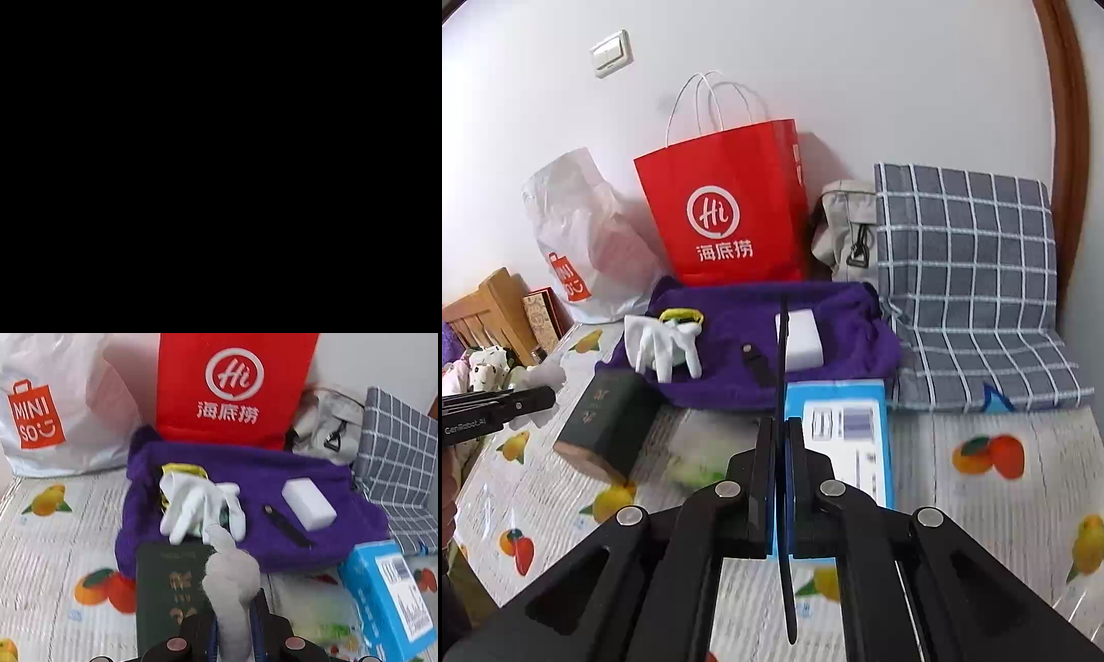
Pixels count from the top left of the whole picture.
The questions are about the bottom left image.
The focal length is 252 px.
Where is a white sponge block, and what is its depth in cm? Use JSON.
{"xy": [309, 504], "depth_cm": 34.8}
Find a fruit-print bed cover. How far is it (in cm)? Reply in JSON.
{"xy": [33, 575], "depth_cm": 23.0}
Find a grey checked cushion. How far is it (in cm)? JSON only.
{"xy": [397, 460], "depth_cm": 39.9}
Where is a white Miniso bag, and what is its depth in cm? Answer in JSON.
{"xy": [54, 370], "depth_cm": 18.5}
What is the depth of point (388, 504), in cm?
44.5
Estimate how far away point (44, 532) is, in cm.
26.8
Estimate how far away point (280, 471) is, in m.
0.431
